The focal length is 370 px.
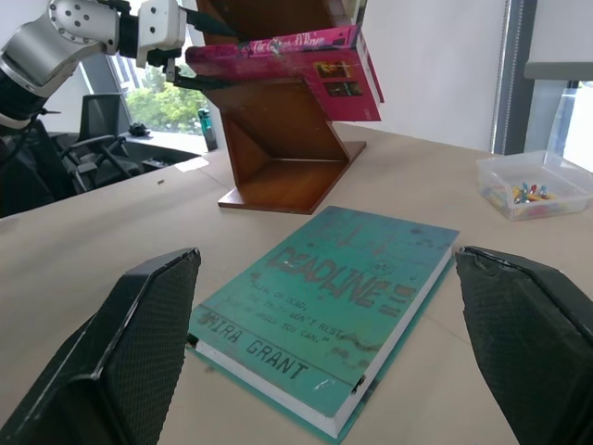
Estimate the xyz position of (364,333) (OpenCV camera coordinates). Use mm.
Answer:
(54, 83, 273)

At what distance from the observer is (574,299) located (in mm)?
67

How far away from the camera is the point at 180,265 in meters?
0.09

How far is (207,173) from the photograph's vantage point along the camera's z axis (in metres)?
0.74

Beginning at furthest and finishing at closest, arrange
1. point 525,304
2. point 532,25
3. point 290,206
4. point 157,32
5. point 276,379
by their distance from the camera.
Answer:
1. point 532,25
2. point 290,206
3. point 157,32
4. point 276,379
5. point 525,304

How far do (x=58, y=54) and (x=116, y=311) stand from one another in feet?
1.42

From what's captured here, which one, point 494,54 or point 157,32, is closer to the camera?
point 157,32

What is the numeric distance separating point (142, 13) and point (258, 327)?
345mm

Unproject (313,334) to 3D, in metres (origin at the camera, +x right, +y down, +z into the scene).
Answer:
(0.016, 0.086, 0.280)

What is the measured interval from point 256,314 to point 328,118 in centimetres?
32.4

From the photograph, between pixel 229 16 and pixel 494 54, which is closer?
pixel 229 16

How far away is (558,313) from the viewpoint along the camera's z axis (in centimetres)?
6.5

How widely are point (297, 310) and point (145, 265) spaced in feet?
0.77

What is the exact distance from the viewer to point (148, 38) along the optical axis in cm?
38.3

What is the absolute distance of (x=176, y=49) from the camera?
42.1 cm

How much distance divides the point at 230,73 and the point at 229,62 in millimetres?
22

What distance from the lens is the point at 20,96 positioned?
39.9 cm

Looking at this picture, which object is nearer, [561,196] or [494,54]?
[561,196]

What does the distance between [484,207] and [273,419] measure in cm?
36.2

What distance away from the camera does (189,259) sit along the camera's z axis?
0.10m

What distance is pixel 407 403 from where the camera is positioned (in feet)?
0.82

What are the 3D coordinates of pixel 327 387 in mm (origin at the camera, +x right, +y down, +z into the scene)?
(23, 108, 237)

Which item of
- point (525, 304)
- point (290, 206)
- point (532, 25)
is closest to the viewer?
point (525, 304)
